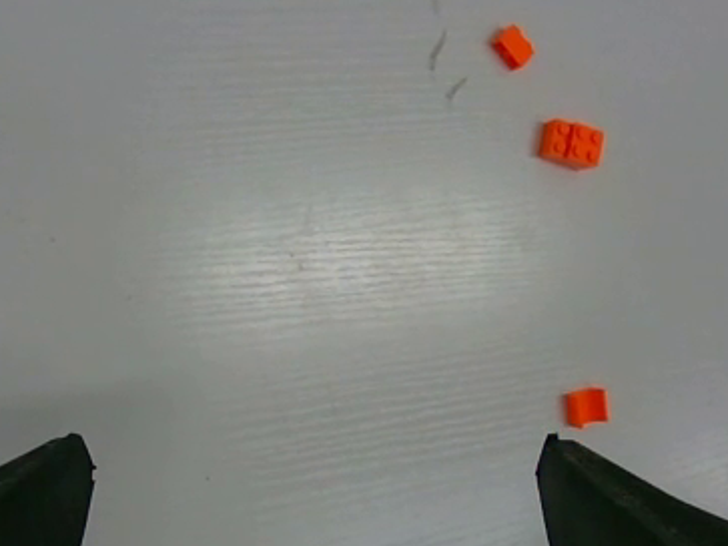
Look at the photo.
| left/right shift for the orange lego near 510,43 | right 7.8 centimeters |
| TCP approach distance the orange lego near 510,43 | 23.4 centimeters |
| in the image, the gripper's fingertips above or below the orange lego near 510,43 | below |
